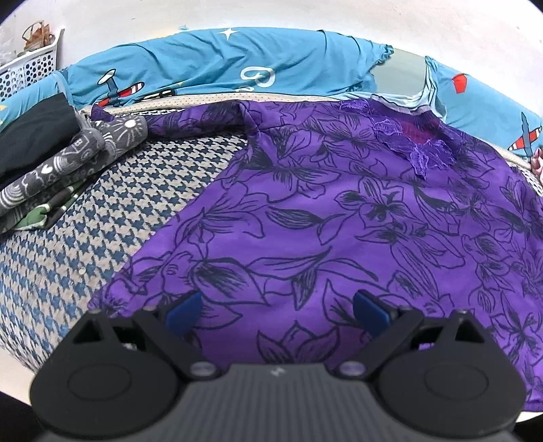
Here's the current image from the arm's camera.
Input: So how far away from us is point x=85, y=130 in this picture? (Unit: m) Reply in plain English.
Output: About 0.233 m from the camera.
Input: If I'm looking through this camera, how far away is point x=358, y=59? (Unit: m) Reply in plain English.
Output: It's roughly 0.416 m from the lens.
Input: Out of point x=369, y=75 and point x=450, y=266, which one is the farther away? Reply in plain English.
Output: Point x=369, y=75 sits farther back.
